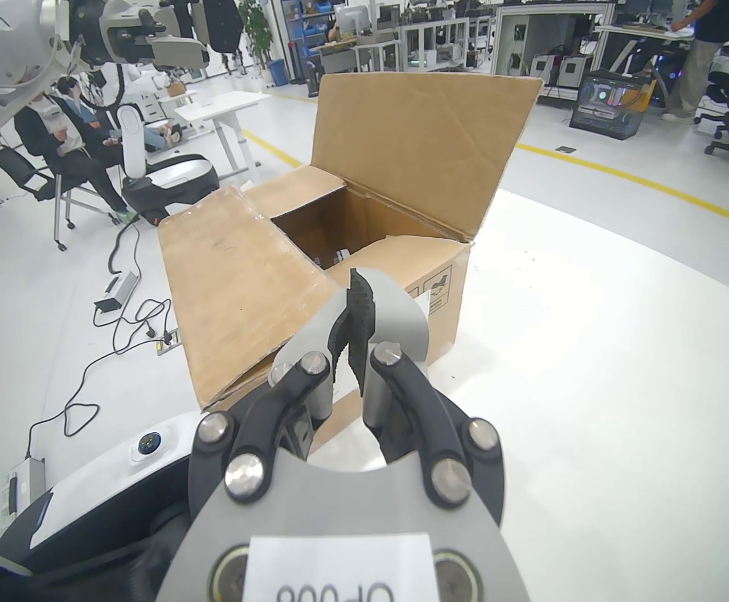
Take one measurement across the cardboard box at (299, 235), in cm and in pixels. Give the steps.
Physical size ~ 31.3 cm
Endpoints: (166, 266), (494, 192)
Apparent size = sqrt((494 - 166)**2 + (266 - 192)**2) = 336 px
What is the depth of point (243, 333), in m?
0.191
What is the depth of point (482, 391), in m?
0.307
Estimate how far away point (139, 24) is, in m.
0.215
